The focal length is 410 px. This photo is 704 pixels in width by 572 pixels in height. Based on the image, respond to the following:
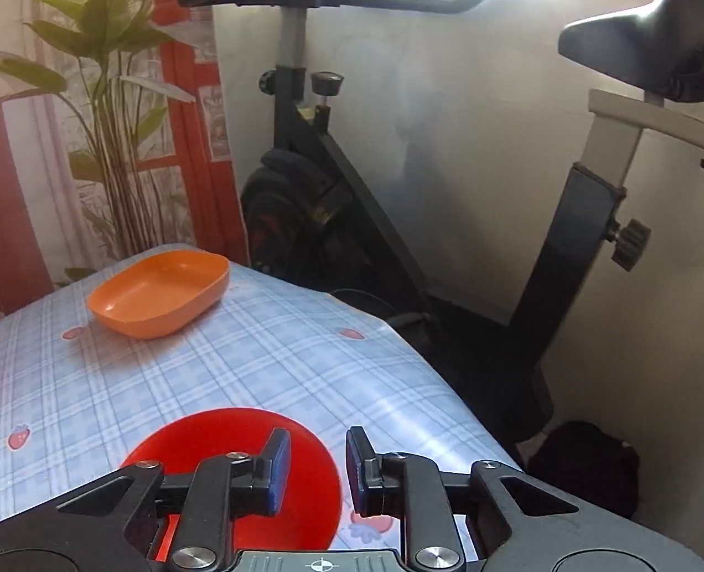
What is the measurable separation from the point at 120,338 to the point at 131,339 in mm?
15

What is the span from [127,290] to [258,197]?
0.537m

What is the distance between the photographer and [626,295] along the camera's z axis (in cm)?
60.6

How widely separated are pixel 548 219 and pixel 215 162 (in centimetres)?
64.9

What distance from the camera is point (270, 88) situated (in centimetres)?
79.6

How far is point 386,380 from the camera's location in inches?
12.84

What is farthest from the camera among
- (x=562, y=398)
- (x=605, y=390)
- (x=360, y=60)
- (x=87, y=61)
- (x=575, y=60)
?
(x=360, y=60)

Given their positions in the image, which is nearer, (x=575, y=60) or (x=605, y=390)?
(x=575, y=60)

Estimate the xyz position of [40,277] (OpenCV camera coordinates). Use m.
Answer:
(-0.562, -0.034, 0.598)

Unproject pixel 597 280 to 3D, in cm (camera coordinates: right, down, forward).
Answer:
(43.6, -2.2, 64.3)

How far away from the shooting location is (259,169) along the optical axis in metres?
0.916

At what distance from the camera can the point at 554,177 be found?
0.684 m

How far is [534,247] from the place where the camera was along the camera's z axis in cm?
77.2

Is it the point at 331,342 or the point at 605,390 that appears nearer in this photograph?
the point at 331,342

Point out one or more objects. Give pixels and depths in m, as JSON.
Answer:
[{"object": "exercise bike", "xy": [374, 217], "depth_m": 0.711}, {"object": "red round plate", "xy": [226, 439], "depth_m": 0.184}]

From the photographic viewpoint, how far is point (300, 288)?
0.523 meters

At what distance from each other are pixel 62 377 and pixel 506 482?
412 mm

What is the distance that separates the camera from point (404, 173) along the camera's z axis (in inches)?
38.05
